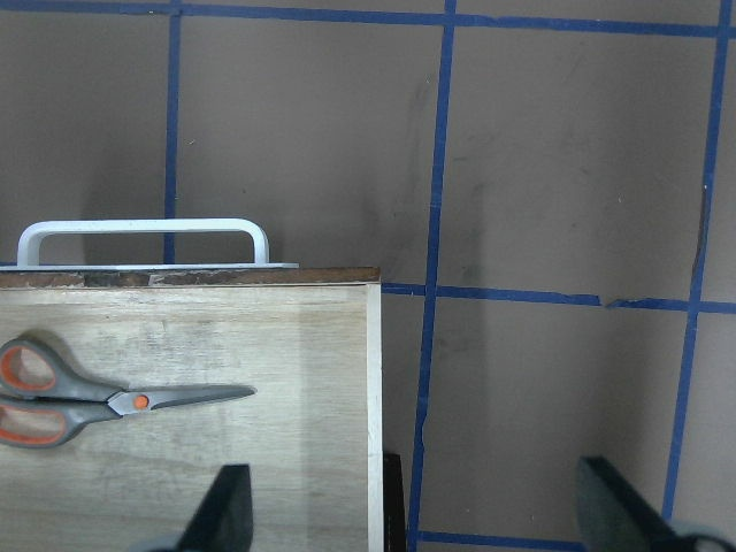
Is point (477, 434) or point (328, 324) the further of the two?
point (477, 434)

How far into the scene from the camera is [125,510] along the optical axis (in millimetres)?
392

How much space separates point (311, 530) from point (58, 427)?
19.7cm

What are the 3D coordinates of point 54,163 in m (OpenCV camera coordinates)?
(-0.298, -0.101, 0.493)

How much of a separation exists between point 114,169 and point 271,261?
0.554 ft

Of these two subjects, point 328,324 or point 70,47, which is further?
point 70,47

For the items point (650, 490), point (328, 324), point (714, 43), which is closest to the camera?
point (328, 324)

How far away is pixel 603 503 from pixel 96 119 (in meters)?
0.52

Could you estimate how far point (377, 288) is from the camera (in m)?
0.33

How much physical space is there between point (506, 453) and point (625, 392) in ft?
0.41

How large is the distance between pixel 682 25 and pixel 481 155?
0.679 ft

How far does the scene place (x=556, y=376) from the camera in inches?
19.54

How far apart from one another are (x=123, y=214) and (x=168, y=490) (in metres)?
0.25

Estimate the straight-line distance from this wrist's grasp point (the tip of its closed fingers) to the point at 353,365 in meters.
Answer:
0.23

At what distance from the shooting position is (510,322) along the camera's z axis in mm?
493

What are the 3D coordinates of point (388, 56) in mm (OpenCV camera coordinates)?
(12, -193, 474)

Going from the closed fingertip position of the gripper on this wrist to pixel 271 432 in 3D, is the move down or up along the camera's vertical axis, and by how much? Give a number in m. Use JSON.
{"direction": "down", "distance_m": 0.057}

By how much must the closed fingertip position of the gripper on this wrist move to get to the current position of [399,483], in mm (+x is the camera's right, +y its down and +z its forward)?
(12, 136, 334)

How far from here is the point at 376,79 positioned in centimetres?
47.6

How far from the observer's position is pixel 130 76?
1.584 ft

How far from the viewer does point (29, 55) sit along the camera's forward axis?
483 millimetres

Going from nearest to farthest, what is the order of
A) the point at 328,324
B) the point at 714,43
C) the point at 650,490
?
the point at 328,324 < the point at 714,43 < the point at 650,490

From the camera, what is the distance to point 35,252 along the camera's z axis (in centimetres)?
37.4

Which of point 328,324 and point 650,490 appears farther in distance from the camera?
point 650,490

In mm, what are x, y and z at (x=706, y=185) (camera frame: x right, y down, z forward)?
(298, -78, 475)

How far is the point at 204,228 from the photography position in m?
0.35

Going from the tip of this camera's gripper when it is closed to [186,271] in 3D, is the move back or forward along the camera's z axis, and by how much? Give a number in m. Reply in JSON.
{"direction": "forward", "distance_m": 0.166}
